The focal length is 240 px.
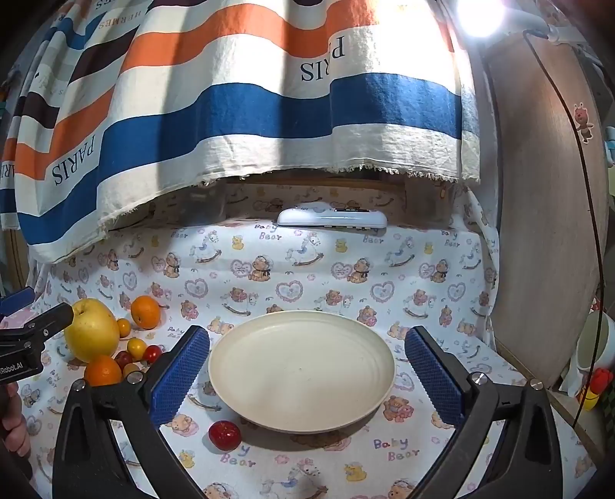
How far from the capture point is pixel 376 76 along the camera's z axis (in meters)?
0.192

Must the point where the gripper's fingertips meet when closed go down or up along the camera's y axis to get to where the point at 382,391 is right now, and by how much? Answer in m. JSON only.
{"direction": "down", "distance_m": 0.087}

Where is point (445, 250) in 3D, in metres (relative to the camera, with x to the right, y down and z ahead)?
(0.206, -0.012, 0.311)

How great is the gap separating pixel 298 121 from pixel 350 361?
0.328 m

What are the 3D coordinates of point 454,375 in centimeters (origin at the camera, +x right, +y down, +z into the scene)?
(5.1, 4.1, 6.3)

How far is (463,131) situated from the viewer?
20.3cm

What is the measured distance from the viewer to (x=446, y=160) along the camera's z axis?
219mm

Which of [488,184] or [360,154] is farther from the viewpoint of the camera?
[488,184]

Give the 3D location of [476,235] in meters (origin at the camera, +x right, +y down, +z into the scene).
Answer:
(0.269, -0.038, 0.306)

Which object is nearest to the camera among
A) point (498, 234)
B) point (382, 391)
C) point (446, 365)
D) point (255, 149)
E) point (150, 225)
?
point (446, 365)

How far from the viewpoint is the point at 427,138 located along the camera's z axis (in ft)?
0.688

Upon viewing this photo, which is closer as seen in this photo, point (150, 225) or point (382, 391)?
point (382, 391)

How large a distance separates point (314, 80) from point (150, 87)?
0.769 ft

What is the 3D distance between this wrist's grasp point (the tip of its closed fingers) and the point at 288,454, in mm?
121

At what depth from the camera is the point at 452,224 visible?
0.353m

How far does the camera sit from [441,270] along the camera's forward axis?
0.320 metres

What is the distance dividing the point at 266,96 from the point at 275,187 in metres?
0.190

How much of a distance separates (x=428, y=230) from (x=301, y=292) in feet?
0.662

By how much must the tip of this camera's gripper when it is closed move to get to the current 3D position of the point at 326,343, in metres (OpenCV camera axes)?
(0.022, 0.070, 0.154)

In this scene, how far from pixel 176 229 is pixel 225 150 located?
5.96 inches

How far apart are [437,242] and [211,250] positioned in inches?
12.53

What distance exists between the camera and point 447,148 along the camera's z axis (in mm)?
214

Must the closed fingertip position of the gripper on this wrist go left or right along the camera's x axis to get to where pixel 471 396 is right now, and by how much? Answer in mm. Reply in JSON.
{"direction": "right", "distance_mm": 51}

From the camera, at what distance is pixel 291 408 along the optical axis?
18.5cm

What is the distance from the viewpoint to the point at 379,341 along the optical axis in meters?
0.259

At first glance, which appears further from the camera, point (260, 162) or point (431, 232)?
point (431, 232)

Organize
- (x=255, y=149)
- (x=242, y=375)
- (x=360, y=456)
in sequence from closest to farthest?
1. (x=360, y=456)
2. (x=242, y=375)
3. (x=255, y=149)
